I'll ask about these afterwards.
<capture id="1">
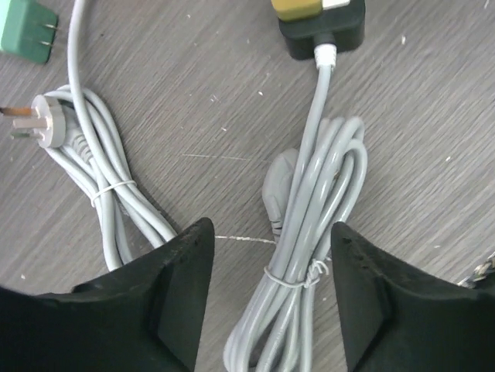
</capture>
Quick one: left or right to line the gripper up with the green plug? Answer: left
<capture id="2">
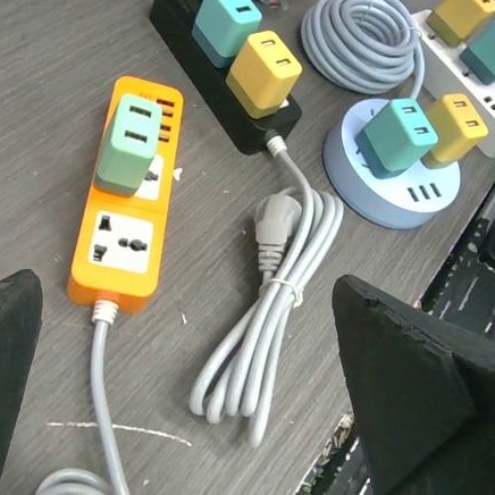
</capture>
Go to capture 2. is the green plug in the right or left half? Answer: left
